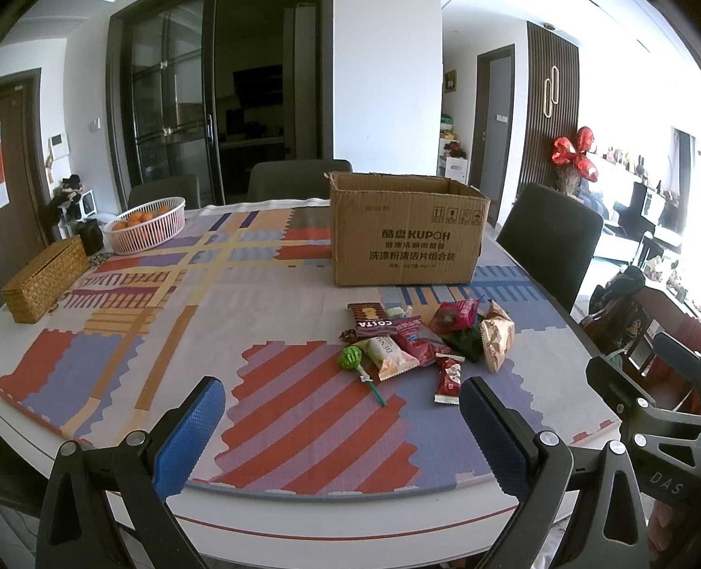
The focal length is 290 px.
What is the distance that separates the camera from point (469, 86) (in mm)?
2877

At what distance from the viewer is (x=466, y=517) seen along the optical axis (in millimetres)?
160

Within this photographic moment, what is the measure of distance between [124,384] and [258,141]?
10.975ft

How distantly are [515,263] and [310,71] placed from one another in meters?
1.539

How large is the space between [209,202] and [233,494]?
1.893m

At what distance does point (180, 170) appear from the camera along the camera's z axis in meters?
1.560

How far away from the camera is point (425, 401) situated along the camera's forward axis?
0.267 m

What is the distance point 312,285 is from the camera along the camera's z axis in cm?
44.4

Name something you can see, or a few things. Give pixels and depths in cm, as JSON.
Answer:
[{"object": "lollipop", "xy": [352, 357], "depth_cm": 29.3}]

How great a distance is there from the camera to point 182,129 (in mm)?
1401

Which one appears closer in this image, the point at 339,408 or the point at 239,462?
the point at 239,462

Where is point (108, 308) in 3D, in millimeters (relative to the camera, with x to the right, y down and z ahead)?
(-437, 37, 375)

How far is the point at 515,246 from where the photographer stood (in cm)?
87.5

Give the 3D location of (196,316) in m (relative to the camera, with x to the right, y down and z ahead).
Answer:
(-0.224, 0.045, 0.369)

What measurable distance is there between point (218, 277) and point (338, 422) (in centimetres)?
34.1

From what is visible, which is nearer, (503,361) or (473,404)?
(473,404)

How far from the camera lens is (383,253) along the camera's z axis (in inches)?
16.00

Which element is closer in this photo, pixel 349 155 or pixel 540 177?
pixel 349 155
